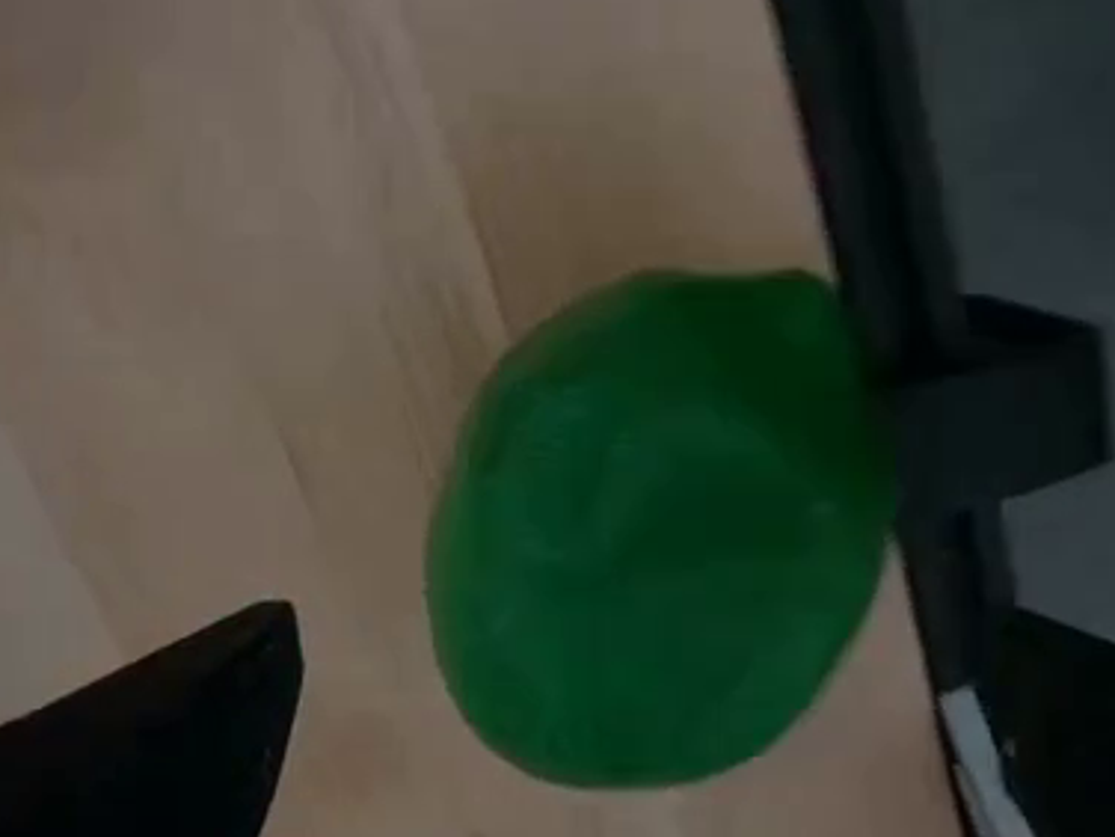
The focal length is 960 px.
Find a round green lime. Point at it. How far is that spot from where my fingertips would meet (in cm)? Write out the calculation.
Where the fingertips would meet: pixel (659, 660), depth ≈ 11.0 cm
Round green lime: pixel (665, 503), depth ≈ 12.4 cm
Ahead = object depth - fingertip depth = 12.4 - 11.0 = 1.4 cm
Right of the fingertips ≈ 0.2 cm
Down from the fingertips ≈ -1.8 cm
Distance = √(ahead² + right² + down²) = √(1.4² + 0.2² + (-1.8)²) = 2.3 cm
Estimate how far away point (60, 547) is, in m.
0.180
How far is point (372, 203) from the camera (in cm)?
16.3
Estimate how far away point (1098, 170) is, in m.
0.178
